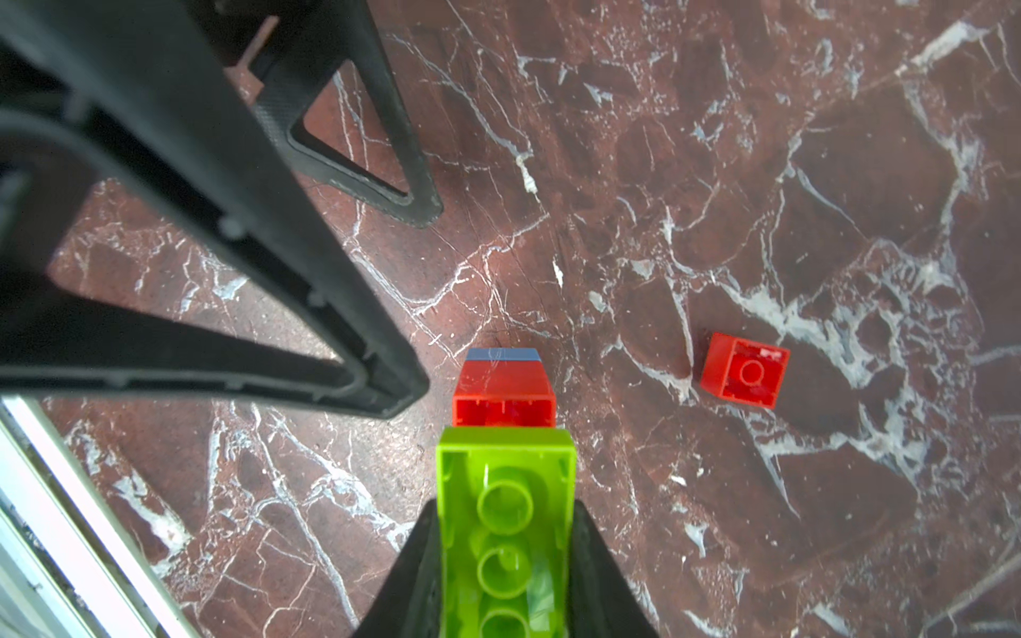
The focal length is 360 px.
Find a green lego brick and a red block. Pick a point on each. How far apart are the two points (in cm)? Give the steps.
Green lego brick: at (505, 470), depth ≈ 8.1 cm
Red block: at (746, 366), depth ≈ 20.1 cm
Offset across the image ≈ 13.6 cm
Depth offset = 20.1 − 8.1 = 12.0 cm
Distance = √(offset across the image² + depth offset²) = √(13.6² + 12.0²) = 18.1 cm
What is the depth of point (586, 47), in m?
0.194
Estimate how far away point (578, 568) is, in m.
0.075
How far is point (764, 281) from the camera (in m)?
0.213
